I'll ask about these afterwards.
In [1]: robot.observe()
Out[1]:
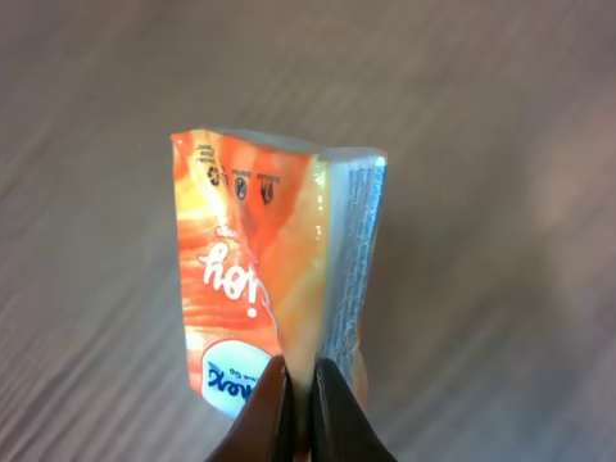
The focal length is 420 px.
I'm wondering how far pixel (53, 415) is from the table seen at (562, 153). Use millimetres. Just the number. 259
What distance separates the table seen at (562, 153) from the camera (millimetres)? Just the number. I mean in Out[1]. 179
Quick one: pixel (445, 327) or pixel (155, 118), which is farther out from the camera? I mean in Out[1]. pixel (155, 118)
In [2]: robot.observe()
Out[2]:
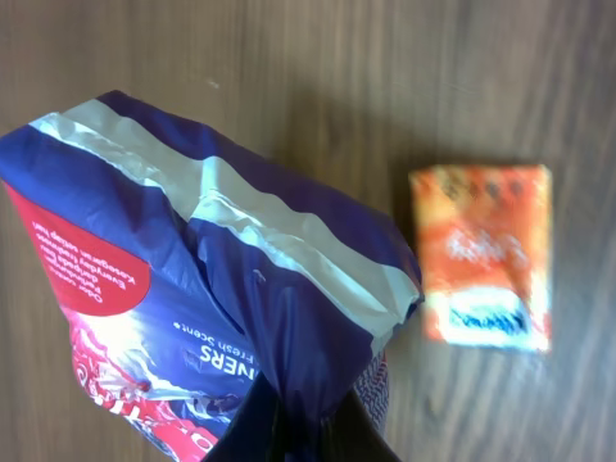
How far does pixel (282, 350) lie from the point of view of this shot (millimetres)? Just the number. 77
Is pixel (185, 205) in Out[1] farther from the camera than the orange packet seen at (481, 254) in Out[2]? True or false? False
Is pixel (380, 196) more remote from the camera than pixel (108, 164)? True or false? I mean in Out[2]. True
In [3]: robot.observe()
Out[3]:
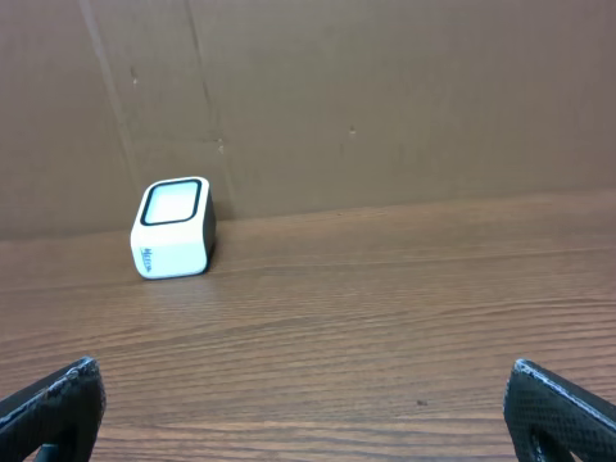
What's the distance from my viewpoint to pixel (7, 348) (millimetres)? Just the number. 424
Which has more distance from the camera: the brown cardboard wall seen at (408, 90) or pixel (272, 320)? brown cardboard wall seen at (408, 90)
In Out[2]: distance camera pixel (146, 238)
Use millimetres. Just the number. 96
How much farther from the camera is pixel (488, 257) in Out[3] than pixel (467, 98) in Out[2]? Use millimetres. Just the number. 281
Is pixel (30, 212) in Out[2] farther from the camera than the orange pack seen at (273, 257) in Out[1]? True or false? True
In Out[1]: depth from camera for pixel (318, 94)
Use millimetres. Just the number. 196
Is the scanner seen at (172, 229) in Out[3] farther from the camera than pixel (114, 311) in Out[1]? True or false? True
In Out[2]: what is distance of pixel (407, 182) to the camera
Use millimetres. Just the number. 206
